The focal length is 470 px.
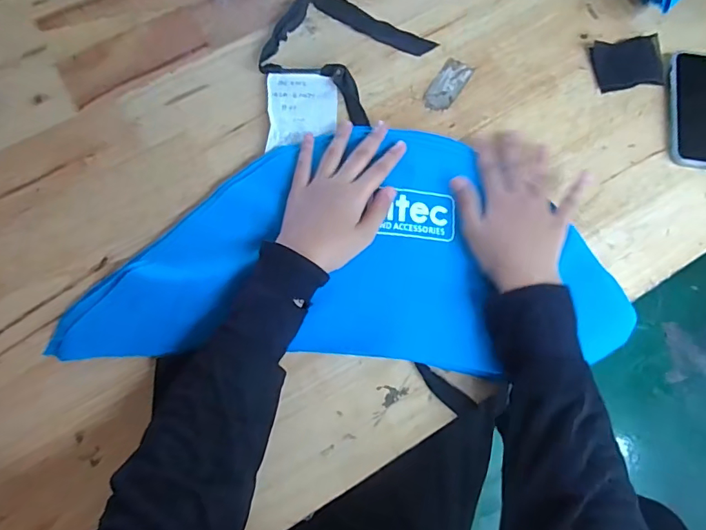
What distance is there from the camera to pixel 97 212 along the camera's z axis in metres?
0.487

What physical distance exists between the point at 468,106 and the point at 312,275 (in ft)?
0.907

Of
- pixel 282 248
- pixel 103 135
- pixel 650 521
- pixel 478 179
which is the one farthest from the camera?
pixel 650 521

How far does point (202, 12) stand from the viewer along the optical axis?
0.569 m

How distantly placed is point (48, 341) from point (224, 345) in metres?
0.192

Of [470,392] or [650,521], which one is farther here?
[650,521]

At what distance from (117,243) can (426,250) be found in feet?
1.028

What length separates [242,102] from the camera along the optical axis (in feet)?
1.717

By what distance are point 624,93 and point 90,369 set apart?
0.632 metres

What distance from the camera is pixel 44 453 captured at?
416 millimetres

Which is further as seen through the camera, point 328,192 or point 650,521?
point 650,521

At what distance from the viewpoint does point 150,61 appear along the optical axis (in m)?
0.543

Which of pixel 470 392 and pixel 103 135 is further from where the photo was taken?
pixel 103 135

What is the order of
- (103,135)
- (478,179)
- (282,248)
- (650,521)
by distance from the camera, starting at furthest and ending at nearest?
(650,521), (103,135), (478,179), (282,248)

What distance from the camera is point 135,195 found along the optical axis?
494 mm

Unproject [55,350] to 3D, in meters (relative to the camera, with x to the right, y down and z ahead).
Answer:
(-0.278, 0.080, 0.441)

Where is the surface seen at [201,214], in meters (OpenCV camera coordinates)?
(-0.150, -0.050, 0.464)

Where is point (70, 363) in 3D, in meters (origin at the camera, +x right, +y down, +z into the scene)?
(-0.261, 0.091, 0.438)

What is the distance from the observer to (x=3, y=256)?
479 millimetres

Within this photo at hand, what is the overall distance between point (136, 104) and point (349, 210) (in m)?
0.284

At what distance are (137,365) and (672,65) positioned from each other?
2.162 feet

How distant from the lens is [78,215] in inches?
19.08

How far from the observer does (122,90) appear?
1.746 ft
